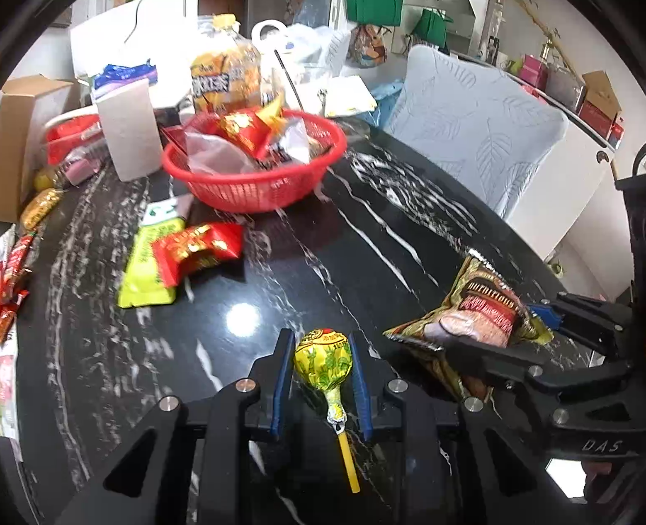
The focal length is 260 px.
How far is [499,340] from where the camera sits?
10.1cm

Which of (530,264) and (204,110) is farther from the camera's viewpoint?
(204,110)

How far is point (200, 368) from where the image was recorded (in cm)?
13.6

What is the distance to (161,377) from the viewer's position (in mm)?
128

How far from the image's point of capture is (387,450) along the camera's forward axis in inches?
4.53

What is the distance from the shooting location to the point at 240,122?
194 millimetres

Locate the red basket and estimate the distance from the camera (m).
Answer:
(254, 166), 0.206 m

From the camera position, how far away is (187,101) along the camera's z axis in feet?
1.275

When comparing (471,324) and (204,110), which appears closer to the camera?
(471,324)

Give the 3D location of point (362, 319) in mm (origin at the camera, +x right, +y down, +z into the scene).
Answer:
(27, 39, 170)

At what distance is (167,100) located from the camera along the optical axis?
0.947ft

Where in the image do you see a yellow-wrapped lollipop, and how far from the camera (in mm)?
(325, 361), 103 mm

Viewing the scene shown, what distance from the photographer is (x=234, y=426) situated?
0.058 m

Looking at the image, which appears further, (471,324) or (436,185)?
(436,185)

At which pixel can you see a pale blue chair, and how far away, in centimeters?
(474, 125), 45.2 centimeters

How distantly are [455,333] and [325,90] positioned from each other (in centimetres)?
33.4

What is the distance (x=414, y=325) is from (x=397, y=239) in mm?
111

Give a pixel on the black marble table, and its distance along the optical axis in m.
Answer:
(362, 249), 0.212 m

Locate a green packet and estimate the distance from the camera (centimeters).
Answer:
[148,261], 17.3 centimeters

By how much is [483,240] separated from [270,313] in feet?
0.762

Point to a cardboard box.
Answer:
(18, 145)

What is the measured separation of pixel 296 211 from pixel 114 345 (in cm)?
19.7

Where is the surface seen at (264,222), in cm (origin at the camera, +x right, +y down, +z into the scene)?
(-5.2, -3.6, 22.2)
